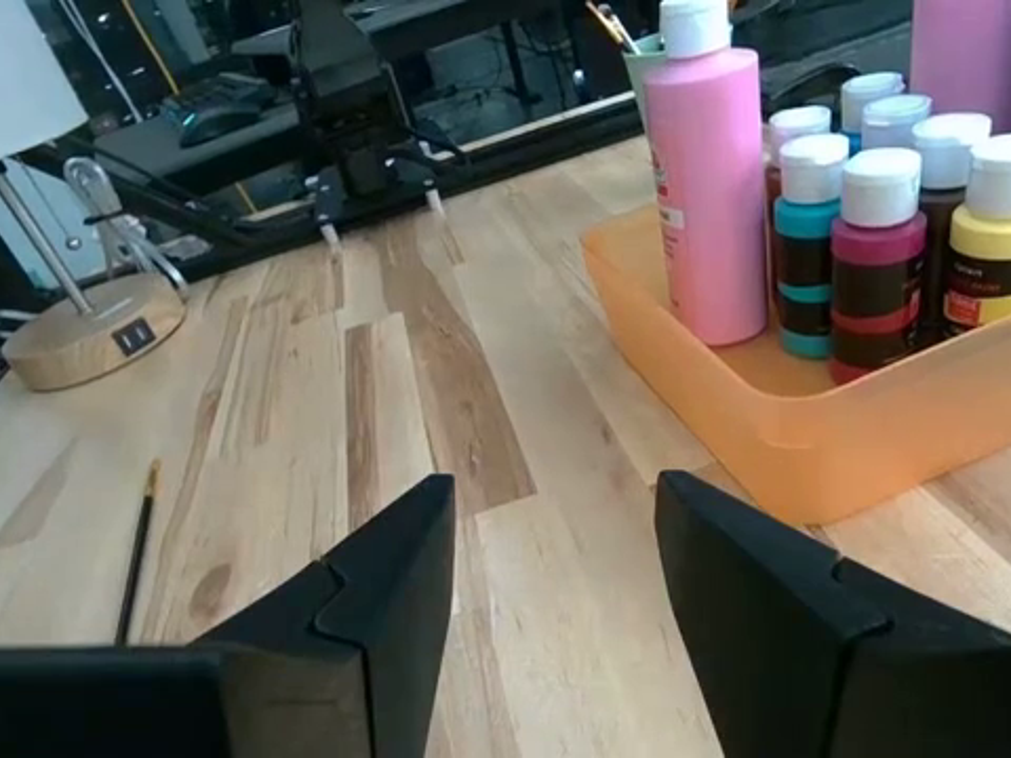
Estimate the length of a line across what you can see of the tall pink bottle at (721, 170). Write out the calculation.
Physical size ≈ 4.8 cm
Edges: (656, 174), (763, 169)
Size in pixels = √((763 - 656)² + (174 - 169)²) = 107 px
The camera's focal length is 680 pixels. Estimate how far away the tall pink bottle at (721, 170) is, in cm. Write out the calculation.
Distance from the camera = focal length × physical size / size in pixels = 680 × 4.8 / 107 = 30.5 cm
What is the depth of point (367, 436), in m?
0.373
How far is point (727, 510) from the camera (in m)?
0.088
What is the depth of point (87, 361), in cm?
53.3
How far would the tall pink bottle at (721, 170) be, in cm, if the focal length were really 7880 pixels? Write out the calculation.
Distance from the camera = focal length × physical size / size in pixels = 7880 × 4.8 / 107 = 353.5 cm
